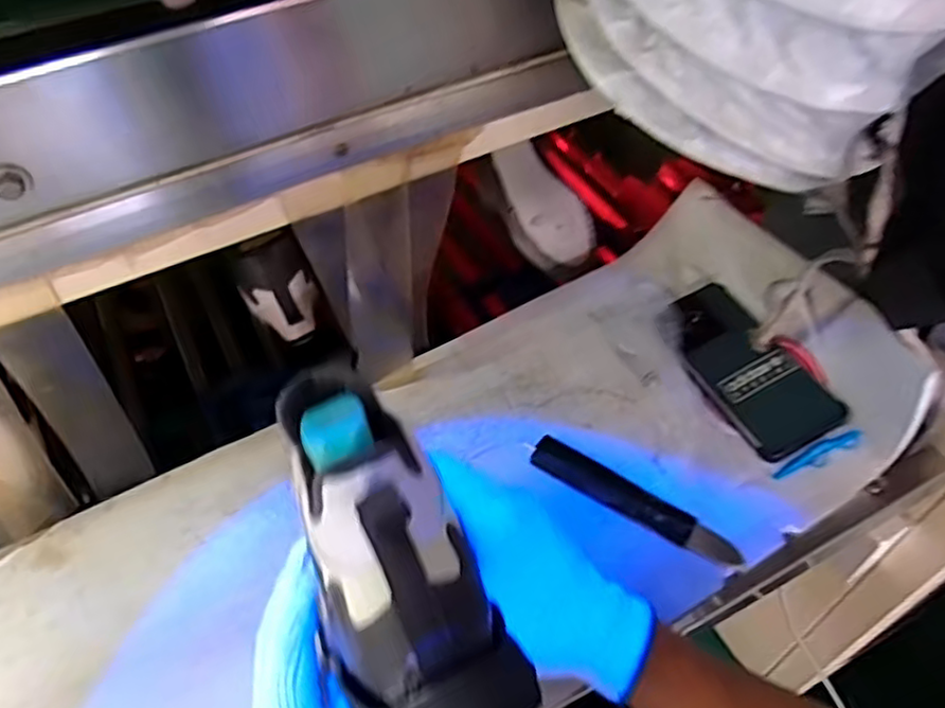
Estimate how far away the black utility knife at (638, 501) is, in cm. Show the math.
Opposite edges: (534, 447), (744, 565)
Physical span parallel to the image plane ≈ 18.4 cm
Apparent span = √((744 - 534)² + (565 - 447)²) = 241 px
Focal length ≈ 710 px
Distance from the camera = focal length · physical span / apparent span = 710 · 18.4 / 241 = 54.2 cm
